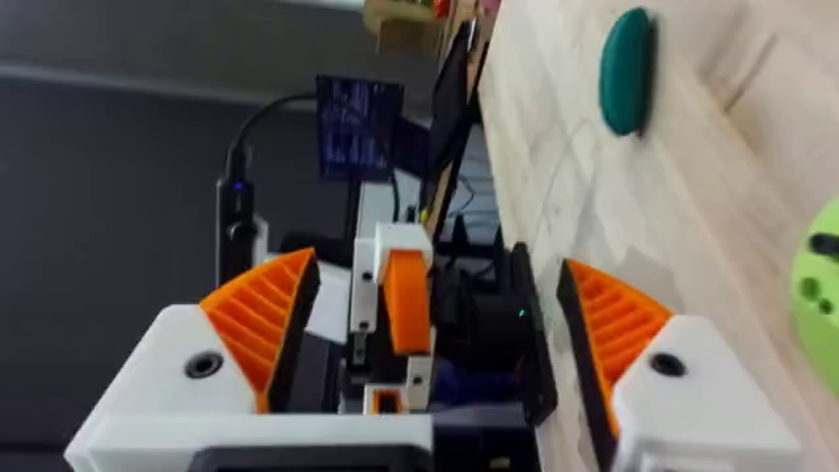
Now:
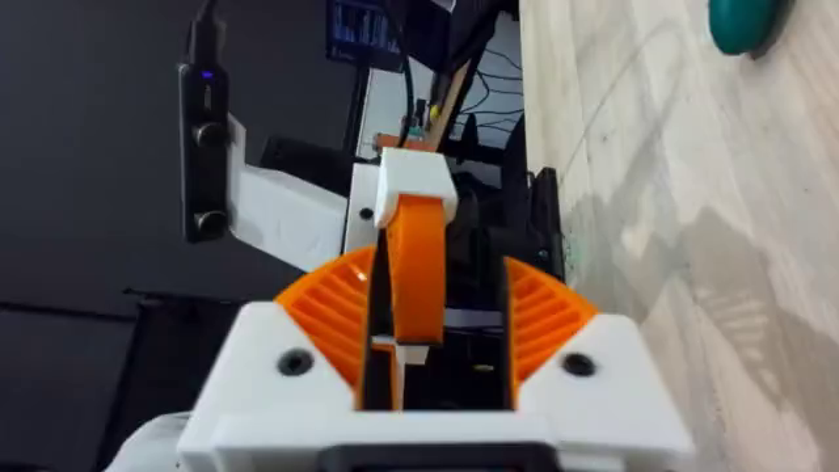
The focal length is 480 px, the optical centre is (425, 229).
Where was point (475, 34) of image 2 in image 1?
[451, 142]
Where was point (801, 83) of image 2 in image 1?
[667, 150]
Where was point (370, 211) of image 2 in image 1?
[370, 274]
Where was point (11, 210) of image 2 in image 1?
[18, 349]
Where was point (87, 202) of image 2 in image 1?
[93, 334]
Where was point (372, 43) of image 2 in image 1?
[362, 162]
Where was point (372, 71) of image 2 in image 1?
[364, 185]
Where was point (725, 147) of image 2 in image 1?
[633, 201]
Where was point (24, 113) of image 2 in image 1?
[38, 254]
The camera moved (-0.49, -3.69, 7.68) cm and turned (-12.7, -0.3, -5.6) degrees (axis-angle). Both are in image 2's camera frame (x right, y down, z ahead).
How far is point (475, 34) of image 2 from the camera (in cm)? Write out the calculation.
Match in image 1: (451, 142)
Lens distortion: small
With the camera's turn undone = (451, 142) rotated by (12.7, 0.3, 5.6) degrees = (470, 29)
Parallax in x = 470 − 475 = -5 px, too small to triangulate
Depth ≈ 105.6 cm
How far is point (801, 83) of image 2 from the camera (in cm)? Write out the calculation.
Match in image 1: (667, 150)
Lens distortion: small
With the camera's turn undone = (667, 150) rotated by (12.7, 0.3, 5.6) degrees = (697, 61)
Parallax in x = 697 − 801 = -104 px
Pixels from centre = 697 − 425 = 272 px
Depth = (focal length × move right − pixels from centre × move ahead) / parallax = (480 × (-0.49) − 272 × 7.68) / (-104) = (-235.2 − 2088.96) / (-104) = -2324.16 / (-104) = 22.3 cm
